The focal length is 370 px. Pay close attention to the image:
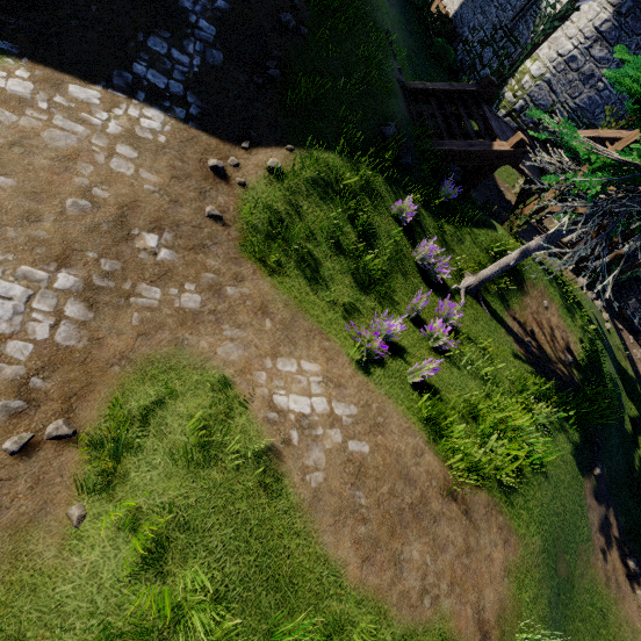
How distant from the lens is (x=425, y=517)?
5.16 metres

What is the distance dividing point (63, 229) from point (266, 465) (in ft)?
13.3

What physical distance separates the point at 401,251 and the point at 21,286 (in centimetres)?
675

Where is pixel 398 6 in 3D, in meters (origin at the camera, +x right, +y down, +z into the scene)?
(4.70, -18.73, 22.20)

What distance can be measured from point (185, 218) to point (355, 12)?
7.75 metres

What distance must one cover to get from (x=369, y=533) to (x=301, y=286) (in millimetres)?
4076

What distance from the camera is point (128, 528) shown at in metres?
3.79

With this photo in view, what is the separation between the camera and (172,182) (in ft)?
19.9

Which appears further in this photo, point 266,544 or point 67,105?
point 67,105

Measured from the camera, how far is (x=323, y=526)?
446 cm

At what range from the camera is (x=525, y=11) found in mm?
20028

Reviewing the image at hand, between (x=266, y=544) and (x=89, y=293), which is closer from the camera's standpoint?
(x=266, y=544)

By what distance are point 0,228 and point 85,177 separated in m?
1.33

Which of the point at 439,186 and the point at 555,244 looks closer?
the point at 439,186

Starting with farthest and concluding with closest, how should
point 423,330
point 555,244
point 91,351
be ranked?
point 555,244 → point 423,330 → point 91,351

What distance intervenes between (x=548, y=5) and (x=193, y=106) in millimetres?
12208

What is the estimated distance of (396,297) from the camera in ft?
25.5

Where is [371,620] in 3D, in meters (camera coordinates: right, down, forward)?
(0.58, 3.40, 4.19)

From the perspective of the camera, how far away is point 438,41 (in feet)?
71.2

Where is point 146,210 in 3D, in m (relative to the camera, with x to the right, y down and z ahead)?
(-2.63, -1.66, 5.67)

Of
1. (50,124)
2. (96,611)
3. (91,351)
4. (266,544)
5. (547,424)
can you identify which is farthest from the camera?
(547,424)

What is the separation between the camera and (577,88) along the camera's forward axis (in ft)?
59.0

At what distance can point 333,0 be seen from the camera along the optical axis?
8909mm
